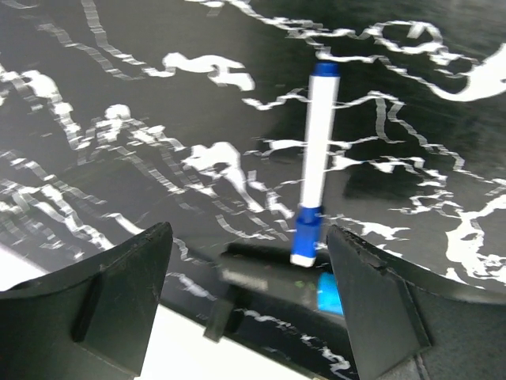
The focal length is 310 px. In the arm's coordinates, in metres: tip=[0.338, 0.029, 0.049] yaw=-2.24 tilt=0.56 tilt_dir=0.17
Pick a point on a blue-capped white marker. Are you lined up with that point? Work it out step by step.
Blue-capped white marker: at (324, 79)
Spot straight below the gripper: (280, 196)
Offset right in the picture ~ 0.019 m
Offset up in the picture ~ 0.068 m
Picture right, in the arm's axes = (cos(yaw), sin(yaw)) = (cos(-2.24), sin(-2.24)) = (-0.620, -0.784)
Picture up, in the arm's axes = (-sin(yaw), cos(yaw)) = (0.784, -0.620)
Move = offset right * picture right + offset up * picture up = 0.019 * (-0.620, -0.784) + 0.068 * (0.784, -0.620) = (0.042, -0.057) m
Goal = tip + move = (0.338, 0.029) + (0.042, -0.057) = (0.380, -0.028) m
Distance to move = sqrt(0.042**2 + (-0.057)**2) = 0.071 m
Lined up (within 0.02 m)? 0.071 >= 0.02, so no
